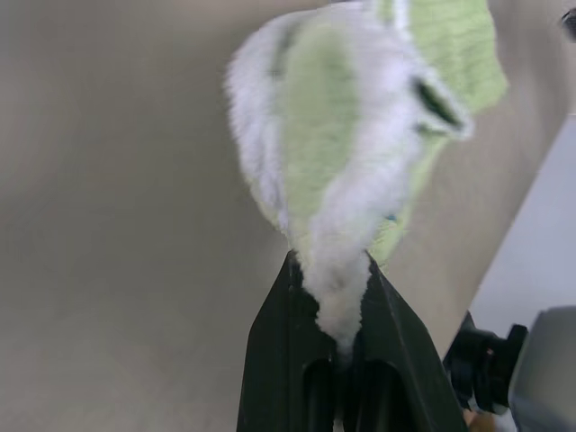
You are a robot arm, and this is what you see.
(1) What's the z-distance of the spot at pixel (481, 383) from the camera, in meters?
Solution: Maybe 0.313 meters.
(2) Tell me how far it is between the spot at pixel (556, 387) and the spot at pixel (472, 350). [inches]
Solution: Close to 2.5 inches.
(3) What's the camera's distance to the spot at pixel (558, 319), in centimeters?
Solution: I'd estimate 31.8 centimeters.
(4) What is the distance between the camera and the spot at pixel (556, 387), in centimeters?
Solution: I'd say 27.8 centimeters.
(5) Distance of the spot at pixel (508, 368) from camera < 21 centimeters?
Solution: Nope.
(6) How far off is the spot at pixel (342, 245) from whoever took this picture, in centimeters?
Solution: Approximately 6.8 centimeters.
